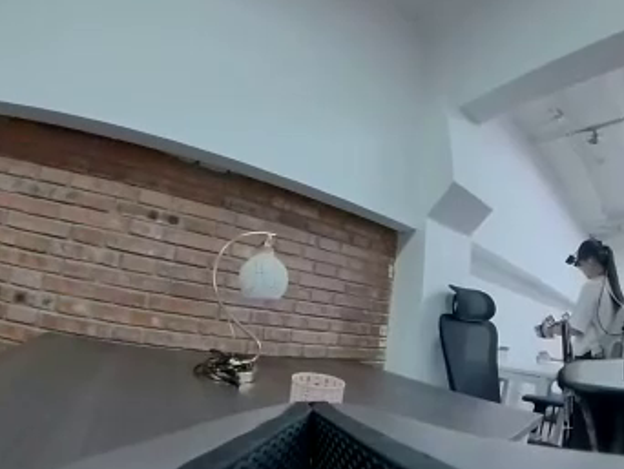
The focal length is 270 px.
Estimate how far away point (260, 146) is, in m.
0.970
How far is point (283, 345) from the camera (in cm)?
108.2
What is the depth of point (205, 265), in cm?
96.5
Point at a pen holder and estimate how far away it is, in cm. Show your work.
Position in the image: (316, 385)
Opposite edges: (290, 387), (343, 389)
Size in pixels = sqrt((343 - 290)**2 + (389 - 387)**2) = 53 px
Real size ~ 8.3 cm
Depth = focal length * real size / size in pixels = 270 * 8.3 / 53 = 42.3 cm
